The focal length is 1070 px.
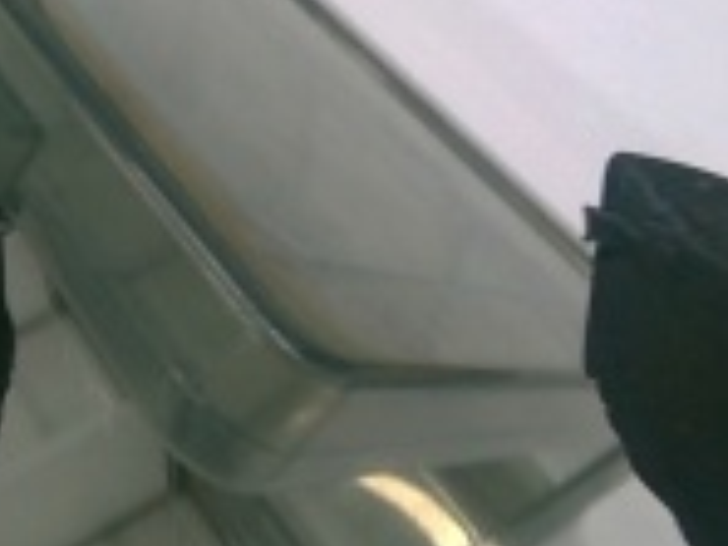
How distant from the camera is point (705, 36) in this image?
304mm

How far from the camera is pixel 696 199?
94mm

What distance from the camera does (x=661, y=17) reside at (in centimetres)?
30.7

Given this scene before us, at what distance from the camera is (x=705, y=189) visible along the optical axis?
0.313 ft

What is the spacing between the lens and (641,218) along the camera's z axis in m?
0.09

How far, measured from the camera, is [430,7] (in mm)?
299

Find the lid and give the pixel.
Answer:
[150, 110]

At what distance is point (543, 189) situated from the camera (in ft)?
0.87

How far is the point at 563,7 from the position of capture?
0.30 meters
